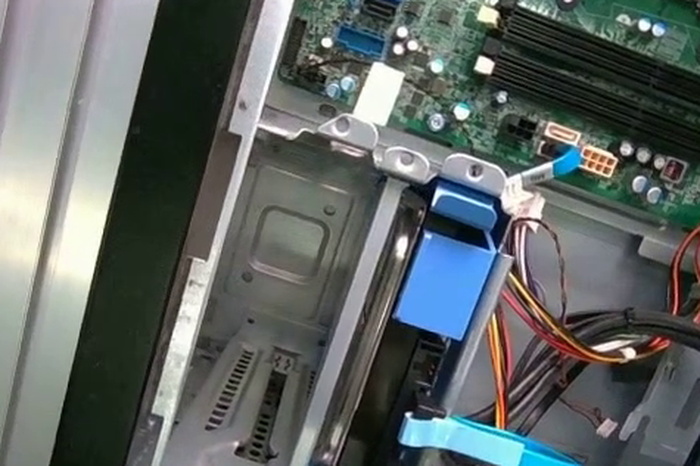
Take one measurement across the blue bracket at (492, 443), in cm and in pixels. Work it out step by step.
True size ≈ 1.0 cm
Edge pixels: (487, 463), (496, 429)
Size in the image = √((496 - 487)² + (463 - 429)²) = 35 px
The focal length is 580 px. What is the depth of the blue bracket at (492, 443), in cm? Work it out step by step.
Distance from the camera = focal length × true size / size in the image = 580 × 1.0 / 35 = 16.6 cm
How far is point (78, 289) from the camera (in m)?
0.326
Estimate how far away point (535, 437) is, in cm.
34.6
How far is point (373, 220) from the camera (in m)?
0.161
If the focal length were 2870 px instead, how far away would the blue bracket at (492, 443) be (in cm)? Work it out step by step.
Distance from the camera = focal length × true size / size in the image = 2870 × 1.0 / 35 = 82.0 cm
